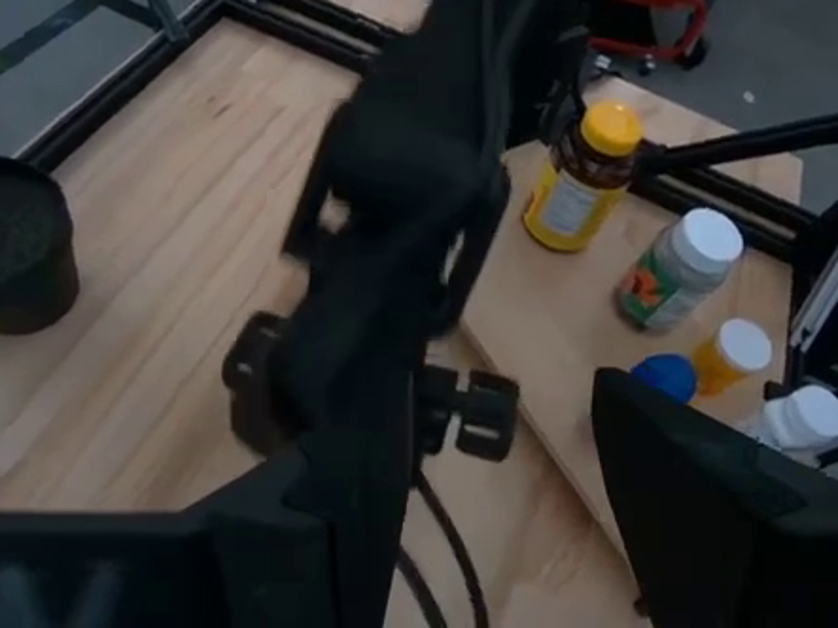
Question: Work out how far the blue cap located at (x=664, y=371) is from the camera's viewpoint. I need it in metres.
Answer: 0.416 metres

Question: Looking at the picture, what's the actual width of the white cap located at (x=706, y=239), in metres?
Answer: 0.049 metres

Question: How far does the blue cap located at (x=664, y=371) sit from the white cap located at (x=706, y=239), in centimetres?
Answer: 11.4 centimetres

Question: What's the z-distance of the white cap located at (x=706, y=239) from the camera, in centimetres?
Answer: 46.0 centimetres

